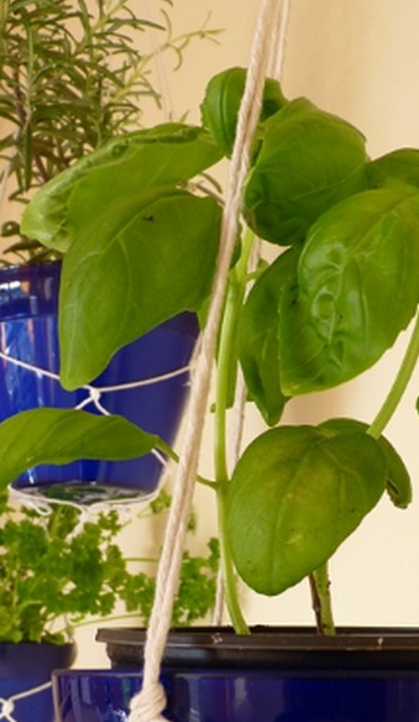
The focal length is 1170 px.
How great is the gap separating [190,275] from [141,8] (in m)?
1.07

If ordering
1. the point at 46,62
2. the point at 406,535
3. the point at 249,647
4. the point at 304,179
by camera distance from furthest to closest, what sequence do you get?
the point at 46,62 → the point at 406,535 → the point at 304,179 → the point at 249,647

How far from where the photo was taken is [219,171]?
3.73 ft

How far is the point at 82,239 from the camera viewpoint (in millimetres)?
426

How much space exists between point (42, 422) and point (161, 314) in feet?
0.24

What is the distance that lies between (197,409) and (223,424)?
0.28 ft

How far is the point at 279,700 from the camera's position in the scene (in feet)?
1.15

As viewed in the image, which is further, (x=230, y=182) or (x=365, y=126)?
(x=365, y=126)

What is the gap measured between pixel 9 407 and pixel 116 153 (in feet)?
1.45

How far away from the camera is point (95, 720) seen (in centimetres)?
39

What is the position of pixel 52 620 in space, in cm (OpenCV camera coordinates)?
(-15, 24, 107)

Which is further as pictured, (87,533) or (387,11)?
(87,533)

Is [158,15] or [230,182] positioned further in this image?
[158,15]

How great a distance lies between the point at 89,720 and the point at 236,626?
0.26ft

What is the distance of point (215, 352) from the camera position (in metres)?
0.43

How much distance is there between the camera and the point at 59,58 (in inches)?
37.9

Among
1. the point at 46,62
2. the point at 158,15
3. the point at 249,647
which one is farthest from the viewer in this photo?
the point at 158,15

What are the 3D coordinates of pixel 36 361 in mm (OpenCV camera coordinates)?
(-127, 1, 863)

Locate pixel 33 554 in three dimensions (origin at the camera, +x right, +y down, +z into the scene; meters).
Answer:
(-0.15, 0.17, 0.99)

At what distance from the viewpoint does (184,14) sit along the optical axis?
1.32m

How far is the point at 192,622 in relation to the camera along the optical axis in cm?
98

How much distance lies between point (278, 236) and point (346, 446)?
11cm

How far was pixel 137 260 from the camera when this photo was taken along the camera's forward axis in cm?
42
